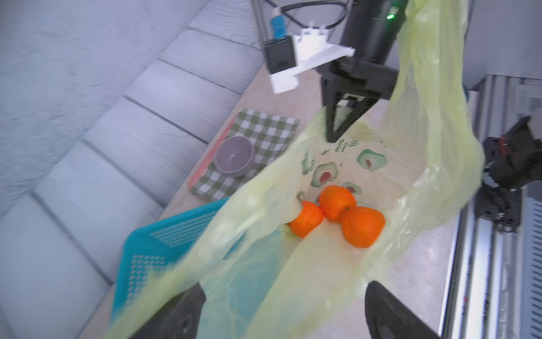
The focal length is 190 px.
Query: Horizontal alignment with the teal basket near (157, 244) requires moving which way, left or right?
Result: I'd say left.
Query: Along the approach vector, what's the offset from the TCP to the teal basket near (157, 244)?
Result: About 10.4 inches.
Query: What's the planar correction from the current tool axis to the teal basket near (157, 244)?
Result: Move 10.9 inches left and 9.1 inches down.
